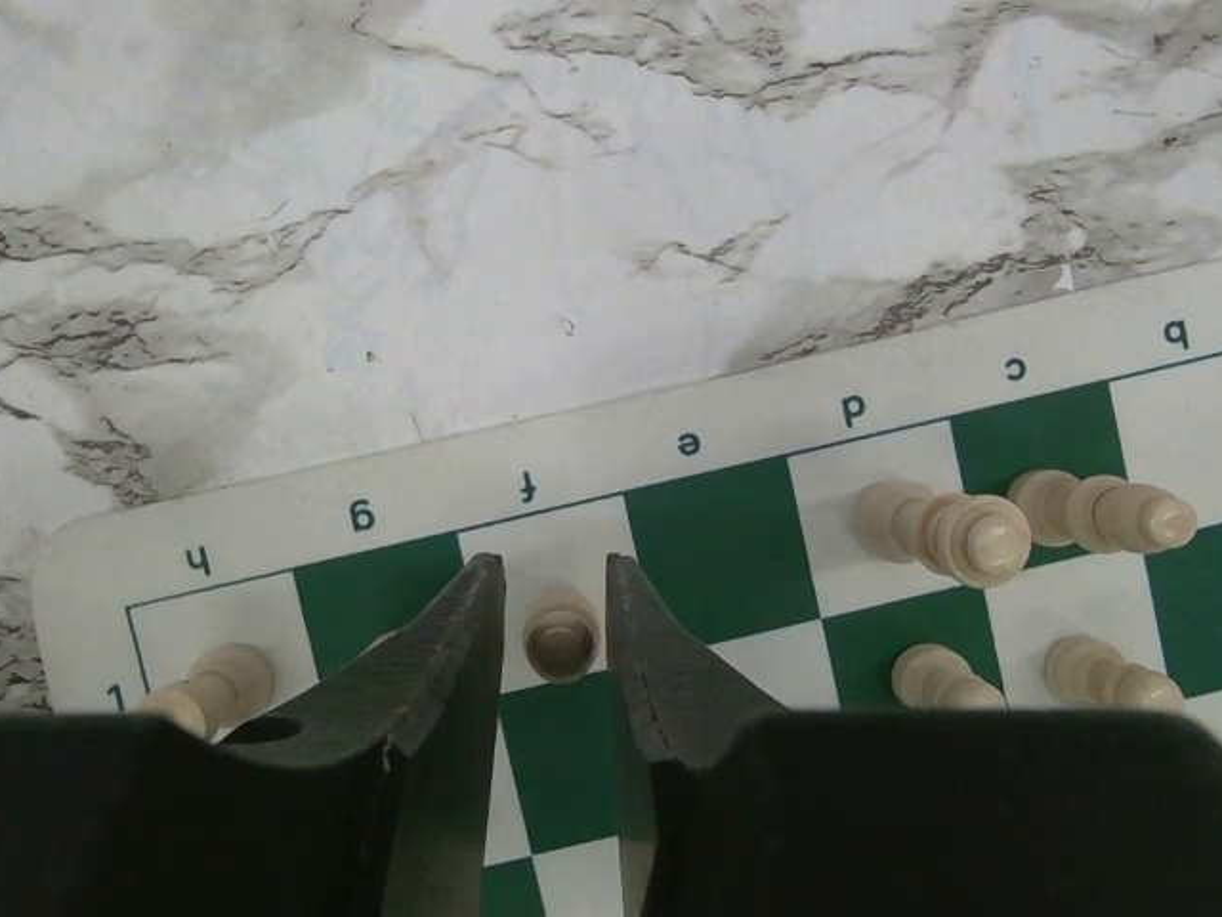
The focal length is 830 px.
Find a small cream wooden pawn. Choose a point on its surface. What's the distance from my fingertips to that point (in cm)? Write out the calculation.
Where the fingertips would meet: pixel (553, 573), depth ≈ 14.9 cm
Small cream wooden pawn: pixel (1089, 673), depth ≈ 17.2 cm
Forward = object depth − fingertip depth = 17.2 − 14.9 = 2.3 cm
Right of the fingertips ≈ 11.1 cm
Down from the fingertips ≈ 2.4 cm
Total distance = √(forward² + right² + down²) = √(2.3² + 11.1² + 2.4²) = 11.6 cm
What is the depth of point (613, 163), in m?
0.182
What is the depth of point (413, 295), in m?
0.181
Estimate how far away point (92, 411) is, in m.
0.181
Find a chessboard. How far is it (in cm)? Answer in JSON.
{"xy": [1161, 381], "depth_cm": 18.3}
